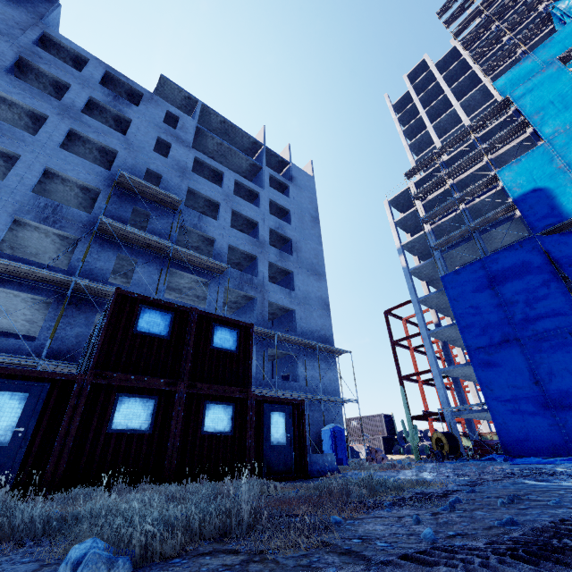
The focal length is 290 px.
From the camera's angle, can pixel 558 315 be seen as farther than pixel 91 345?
Yes

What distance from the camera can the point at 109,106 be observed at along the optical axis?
850 inches

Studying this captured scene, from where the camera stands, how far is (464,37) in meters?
44.2

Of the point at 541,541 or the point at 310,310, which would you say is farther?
the point at 310,310

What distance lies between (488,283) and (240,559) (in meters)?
29.7

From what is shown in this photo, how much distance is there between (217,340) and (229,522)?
7.29 meters

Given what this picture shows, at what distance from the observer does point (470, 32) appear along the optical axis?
4078 centimetres

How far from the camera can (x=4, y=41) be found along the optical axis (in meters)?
18.4

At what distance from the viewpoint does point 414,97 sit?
158 ft

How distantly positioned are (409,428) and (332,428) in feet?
41.2

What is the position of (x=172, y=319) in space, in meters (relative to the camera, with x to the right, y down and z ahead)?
(-3.70, 1.10, 9.36)

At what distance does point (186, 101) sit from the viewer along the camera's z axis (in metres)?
29.3

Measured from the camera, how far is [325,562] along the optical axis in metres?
2.12

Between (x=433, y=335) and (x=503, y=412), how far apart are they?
10024 millimetres

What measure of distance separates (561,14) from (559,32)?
308 centimetres

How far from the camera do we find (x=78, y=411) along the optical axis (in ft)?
22.5

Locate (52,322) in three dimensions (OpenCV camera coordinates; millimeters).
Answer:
(-11313, 1752, 13844)

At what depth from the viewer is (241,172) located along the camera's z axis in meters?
32.2

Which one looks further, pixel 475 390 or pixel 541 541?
pixel 475 390

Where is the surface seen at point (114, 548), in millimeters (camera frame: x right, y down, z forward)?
(-1353, 2074, 2262)

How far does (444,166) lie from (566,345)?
2364 centimetres

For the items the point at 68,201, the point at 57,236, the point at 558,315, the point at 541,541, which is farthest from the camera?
the point at 558,315

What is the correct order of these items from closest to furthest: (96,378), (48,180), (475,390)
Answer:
(96,378) → (48,180) → (475,390)
